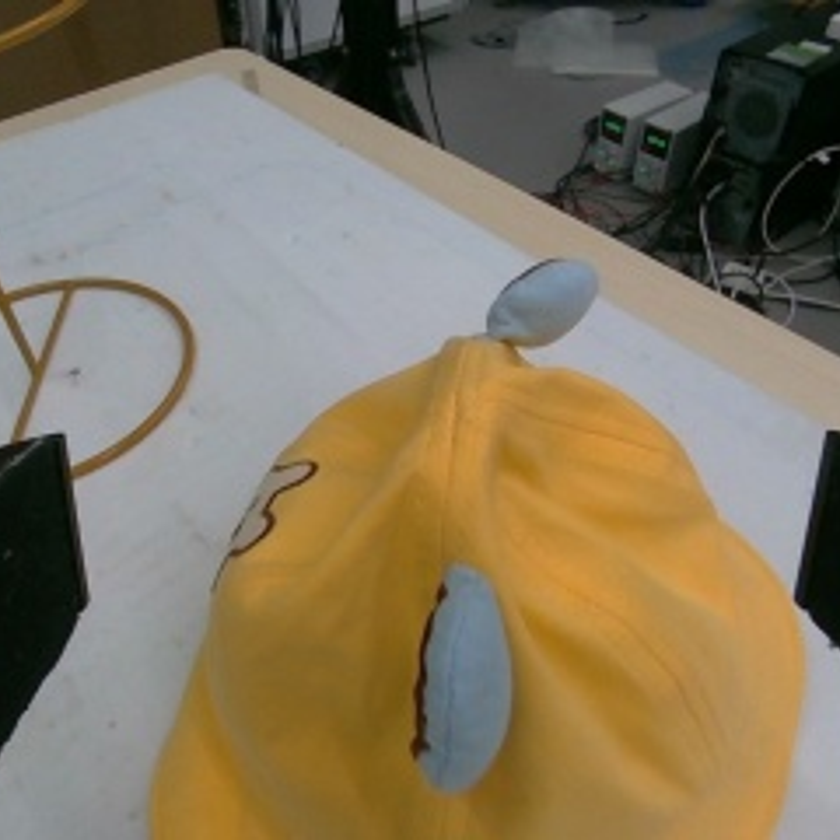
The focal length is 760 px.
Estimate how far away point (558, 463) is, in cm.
20.3
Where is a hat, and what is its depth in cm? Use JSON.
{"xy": [498, 663], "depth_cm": 14.4}
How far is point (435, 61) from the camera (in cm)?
233.5
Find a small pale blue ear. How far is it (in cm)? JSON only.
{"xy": [544, 302], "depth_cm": 20.4}
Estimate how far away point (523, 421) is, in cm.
18.8
